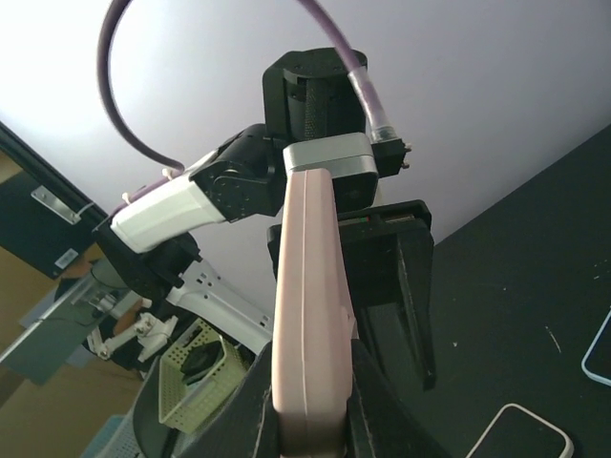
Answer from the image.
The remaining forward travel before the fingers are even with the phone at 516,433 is 0.195 meters.
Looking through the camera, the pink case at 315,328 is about 0.077 meters away.
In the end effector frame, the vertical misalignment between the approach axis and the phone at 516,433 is 0.300 meters down.
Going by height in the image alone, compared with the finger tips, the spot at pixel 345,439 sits lower.
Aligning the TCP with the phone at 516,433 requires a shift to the right.
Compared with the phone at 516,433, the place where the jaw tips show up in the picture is higher.
